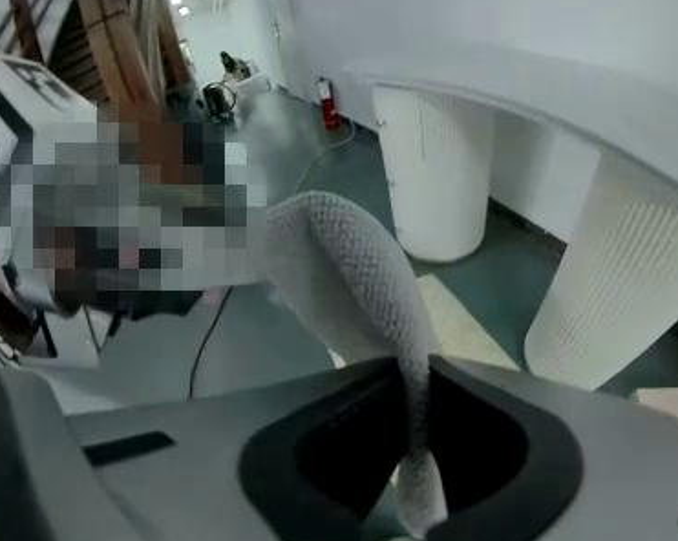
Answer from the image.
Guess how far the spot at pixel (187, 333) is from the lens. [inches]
46.1 in
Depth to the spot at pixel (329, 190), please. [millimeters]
1649 mm
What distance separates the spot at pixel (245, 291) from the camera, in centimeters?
125.2 cm
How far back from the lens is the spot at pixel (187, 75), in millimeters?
2291 mm
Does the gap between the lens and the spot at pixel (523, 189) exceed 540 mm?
yep
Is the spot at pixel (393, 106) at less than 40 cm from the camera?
nope
